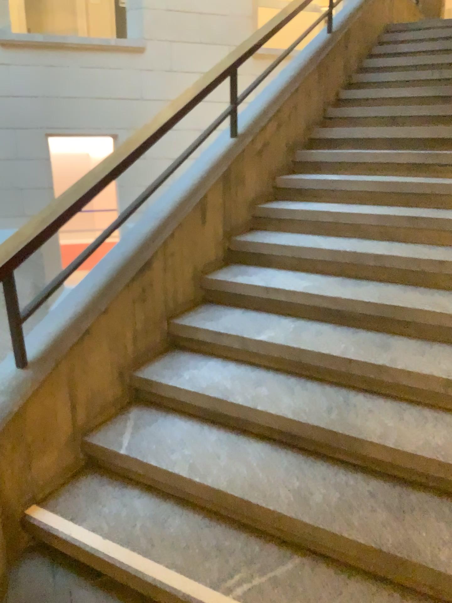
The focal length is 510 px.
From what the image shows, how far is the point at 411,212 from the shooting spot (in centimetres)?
291

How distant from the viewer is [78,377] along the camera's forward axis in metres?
2.04

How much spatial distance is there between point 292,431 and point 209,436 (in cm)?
36

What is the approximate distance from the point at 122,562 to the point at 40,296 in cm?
106

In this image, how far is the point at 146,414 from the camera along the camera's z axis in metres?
2.25

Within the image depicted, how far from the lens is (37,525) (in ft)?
6.05

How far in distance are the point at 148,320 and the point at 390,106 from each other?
2.80 meters

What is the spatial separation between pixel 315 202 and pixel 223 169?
65 centimetres

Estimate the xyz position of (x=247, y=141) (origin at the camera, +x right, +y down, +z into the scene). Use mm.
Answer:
(135, -936, 3090)

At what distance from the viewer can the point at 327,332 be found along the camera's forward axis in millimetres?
2332

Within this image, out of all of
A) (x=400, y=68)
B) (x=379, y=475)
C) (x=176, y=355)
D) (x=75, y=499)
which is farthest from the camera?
(x=400, y=68)

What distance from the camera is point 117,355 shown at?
2.24 m

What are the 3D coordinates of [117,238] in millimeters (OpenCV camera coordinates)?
(-531, -282, 2508)

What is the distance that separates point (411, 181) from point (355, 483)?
205 centimetres

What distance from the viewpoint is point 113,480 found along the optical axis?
2049 millimetres

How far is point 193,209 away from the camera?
2641 mm

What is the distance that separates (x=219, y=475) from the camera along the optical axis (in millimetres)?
1851

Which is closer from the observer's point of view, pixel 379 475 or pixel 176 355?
pixel 379 475

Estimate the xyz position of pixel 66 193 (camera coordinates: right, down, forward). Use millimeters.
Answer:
(-628, -401, 1999)

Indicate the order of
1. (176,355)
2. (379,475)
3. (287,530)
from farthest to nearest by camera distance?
(176,355) > (379,475) > (287,530)

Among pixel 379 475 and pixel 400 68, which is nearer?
pixel 379 475

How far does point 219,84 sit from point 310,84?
1.26 m

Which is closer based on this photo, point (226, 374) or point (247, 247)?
point (226, 374)
